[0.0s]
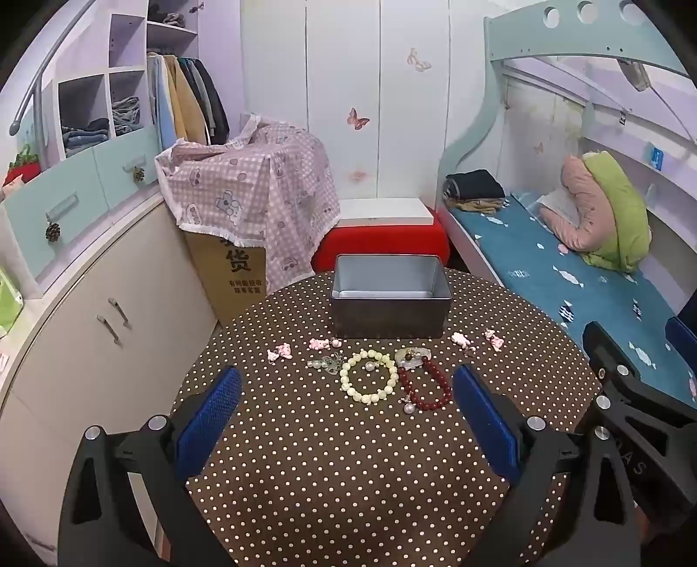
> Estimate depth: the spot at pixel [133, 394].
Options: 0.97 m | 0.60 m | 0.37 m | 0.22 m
0.60 m
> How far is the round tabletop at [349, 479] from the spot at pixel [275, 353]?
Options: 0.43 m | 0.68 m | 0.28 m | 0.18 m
0.18 m
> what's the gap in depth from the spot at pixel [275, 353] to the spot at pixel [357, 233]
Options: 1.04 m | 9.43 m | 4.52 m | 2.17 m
1.04 m
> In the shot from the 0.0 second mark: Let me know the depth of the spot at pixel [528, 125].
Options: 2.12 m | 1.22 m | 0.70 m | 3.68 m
1.22 m
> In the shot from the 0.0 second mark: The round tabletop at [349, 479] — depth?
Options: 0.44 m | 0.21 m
0.21 m
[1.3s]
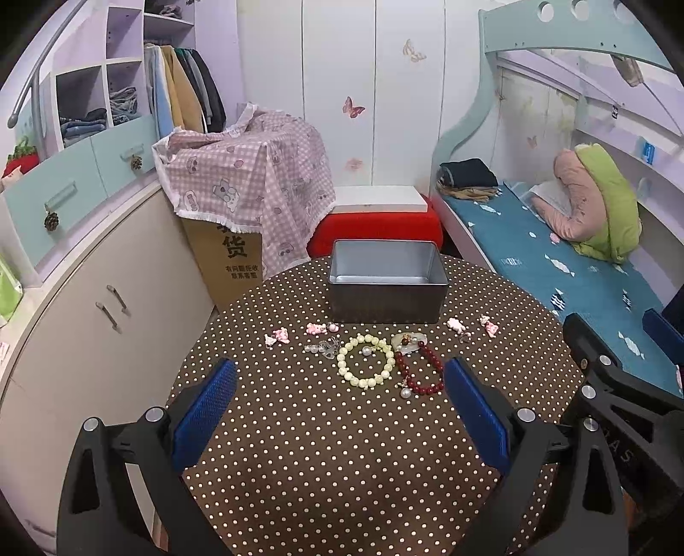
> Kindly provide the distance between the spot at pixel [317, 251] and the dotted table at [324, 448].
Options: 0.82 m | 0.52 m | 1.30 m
1.30 m
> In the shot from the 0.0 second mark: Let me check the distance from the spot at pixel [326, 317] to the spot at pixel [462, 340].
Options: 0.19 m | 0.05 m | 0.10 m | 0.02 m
0.19 m
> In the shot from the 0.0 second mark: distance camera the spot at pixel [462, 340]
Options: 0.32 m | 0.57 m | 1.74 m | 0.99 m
0.32 m
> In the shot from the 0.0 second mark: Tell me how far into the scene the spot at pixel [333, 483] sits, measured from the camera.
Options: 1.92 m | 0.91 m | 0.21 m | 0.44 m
0.21 m
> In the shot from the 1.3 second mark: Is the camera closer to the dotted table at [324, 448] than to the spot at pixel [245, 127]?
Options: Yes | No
Yes
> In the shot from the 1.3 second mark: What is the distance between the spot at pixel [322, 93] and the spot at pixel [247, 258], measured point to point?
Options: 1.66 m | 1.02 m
1.02 m
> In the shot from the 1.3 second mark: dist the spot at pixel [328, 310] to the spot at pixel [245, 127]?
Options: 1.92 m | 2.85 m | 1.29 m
1.29 m
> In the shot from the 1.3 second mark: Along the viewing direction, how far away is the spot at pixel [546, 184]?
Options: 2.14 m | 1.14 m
1.14 m
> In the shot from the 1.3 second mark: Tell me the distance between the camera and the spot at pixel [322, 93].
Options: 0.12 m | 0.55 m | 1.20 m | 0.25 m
1.20 m
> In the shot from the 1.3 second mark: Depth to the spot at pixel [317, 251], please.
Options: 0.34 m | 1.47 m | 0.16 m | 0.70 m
1.47 m
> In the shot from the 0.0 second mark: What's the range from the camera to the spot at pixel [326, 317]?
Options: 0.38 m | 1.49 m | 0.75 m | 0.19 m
0.38 m
